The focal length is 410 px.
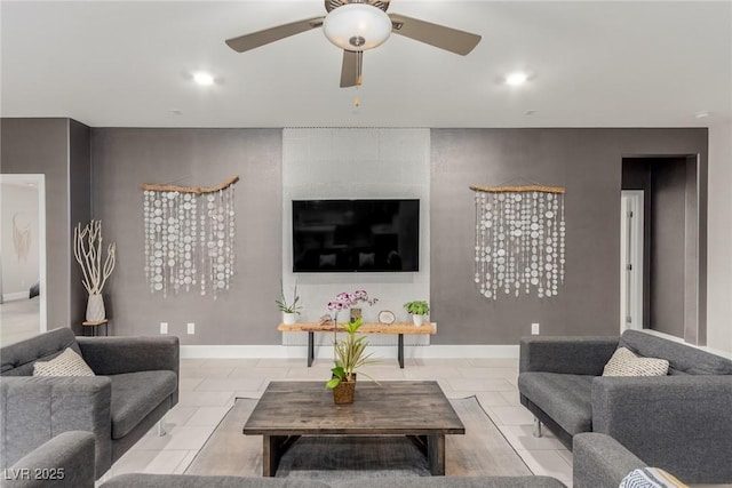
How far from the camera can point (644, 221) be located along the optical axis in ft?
18.2

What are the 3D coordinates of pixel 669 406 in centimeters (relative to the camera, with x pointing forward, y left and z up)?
(196, -147, -79)

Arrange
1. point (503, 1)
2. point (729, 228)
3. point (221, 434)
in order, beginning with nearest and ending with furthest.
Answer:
point (503, 1), point (221, 434), point (729, 228)

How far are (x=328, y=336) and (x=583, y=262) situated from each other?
2993 millimetres

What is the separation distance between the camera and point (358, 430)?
6.77 ft

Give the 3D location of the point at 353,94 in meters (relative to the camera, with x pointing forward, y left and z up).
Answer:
(3.51, 0.10, 1.30)

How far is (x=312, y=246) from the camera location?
4414 millimetres

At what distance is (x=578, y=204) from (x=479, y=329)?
1.80 meters

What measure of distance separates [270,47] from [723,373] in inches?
126

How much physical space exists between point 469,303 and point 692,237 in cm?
274

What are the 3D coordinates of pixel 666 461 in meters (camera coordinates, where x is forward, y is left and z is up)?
(1.97, -1.46, -1.06)

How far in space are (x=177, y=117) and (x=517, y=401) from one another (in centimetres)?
418

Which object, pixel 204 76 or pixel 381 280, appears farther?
pixel 381 280

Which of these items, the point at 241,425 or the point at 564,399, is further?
the point at 241,425

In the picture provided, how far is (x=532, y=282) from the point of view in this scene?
14.8 ft

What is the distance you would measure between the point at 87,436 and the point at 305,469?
1.24 m

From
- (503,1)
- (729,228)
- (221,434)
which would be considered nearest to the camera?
(503,1)

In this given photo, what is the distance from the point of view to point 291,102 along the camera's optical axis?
12.2 feet

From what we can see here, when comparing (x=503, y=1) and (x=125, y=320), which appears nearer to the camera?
(x=503, y=1)

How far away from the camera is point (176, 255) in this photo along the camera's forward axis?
14.7ft

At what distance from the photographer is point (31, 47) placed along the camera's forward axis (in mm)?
2611

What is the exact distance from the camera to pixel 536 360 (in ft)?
9.27

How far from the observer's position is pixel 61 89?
3369 mm
